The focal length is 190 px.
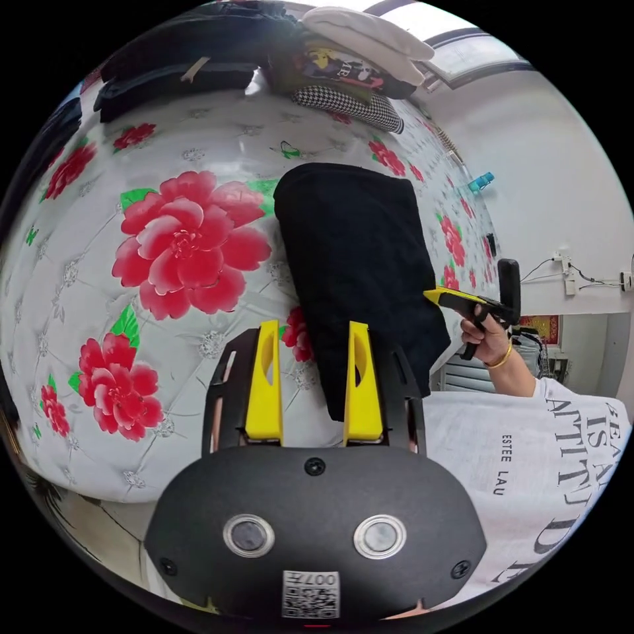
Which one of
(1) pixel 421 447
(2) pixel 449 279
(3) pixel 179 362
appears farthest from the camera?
(2) pixel 449 279

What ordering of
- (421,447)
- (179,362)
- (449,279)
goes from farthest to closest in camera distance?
(449,279) → (179,362) → (421,447)

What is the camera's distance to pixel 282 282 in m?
0.222

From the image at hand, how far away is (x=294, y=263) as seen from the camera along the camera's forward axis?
19.1cm

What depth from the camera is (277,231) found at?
221 mm

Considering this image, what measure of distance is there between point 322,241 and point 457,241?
0.668 metres

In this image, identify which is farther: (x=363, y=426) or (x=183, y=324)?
(x=183, y=324)

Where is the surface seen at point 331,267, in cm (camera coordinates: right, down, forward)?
(1.2, -5.2, 17.4)

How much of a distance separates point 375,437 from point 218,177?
31.1 centimetres

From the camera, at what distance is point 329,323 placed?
18.6 cm

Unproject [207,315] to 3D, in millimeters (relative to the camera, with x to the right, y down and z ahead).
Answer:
(-122, -8, 183)

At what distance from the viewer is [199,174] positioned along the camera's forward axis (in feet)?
0.559

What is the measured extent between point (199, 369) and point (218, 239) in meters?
0.150

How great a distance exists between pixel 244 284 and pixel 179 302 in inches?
3.06

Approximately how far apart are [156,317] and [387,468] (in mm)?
233

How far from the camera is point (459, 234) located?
56.0 cm

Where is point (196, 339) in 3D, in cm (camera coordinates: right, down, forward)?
(-13.4, 1.8, 17.7)

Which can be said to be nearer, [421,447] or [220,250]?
[421,447]

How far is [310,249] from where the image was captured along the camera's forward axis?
0.570ft

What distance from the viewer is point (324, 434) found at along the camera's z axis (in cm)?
24.1

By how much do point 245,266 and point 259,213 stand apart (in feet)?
0.250

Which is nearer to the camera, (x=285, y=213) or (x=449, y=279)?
(x=285, y=213)

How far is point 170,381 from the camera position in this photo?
16.1cm
